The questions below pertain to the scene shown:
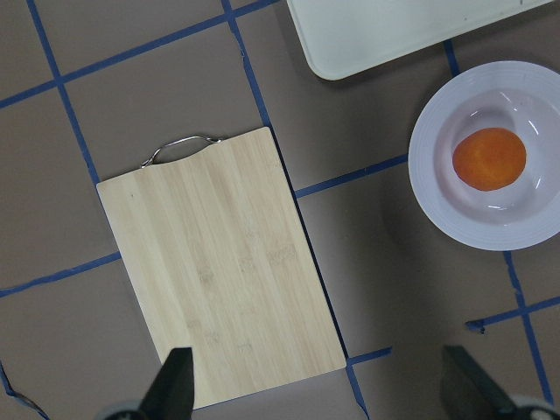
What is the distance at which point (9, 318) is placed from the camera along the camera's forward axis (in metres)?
0.580

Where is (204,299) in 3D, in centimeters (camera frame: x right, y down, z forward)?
(-10.5, 11.9, 54.6)

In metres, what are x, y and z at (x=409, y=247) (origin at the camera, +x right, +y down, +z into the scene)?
(0.165, 0.046, 0.529)

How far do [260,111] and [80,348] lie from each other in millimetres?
420

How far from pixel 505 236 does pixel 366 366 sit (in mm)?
245

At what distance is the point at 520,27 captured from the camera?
48.9 centimetres

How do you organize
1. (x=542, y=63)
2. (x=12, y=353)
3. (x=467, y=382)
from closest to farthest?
(x=467, y=382)
(x=542, y=63)
(x=12, y=353)

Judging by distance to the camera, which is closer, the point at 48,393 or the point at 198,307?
the point at 198,307

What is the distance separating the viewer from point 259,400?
566 millimetres

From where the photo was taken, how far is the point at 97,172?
0.546m

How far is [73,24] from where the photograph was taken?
52.6 centimetres

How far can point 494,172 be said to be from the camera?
1.481ft

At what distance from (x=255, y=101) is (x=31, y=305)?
427 millimetres

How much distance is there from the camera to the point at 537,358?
532 millimetres

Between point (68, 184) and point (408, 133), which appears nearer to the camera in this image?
point (408, 133)

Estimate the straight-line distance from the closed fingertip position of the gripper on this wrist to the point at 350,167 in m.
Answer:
0.387

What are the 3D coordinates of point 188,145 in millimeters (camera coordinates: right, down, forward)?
(-123, -87, 532)

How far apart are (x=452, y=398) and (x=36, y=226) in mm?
584

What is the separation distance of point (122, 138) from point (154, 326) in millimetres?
258

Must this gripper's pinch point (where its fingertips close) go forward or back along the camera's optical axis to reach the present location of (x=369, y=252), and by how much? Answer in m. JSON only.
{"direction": "forward", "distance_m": 0.373}

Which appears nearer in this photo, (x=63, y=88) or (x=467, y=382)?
(x=467, y=382)

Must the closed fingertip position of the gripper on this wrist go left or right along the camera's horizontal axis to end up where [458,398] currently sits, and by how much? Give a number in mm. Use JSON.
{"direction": "right", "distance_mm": 45}

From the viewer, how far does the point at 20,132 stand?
54.7cm

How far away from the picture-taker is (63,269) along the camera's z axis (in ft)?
1.856

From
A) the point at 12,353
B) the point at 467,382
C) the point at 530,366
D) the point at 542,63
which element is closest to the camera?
the point at 467,382

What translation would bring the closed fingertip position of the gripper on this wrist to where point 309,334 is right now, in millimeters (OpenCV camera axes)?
(24, 107, 382)

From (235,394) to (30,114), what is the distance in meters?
0.471
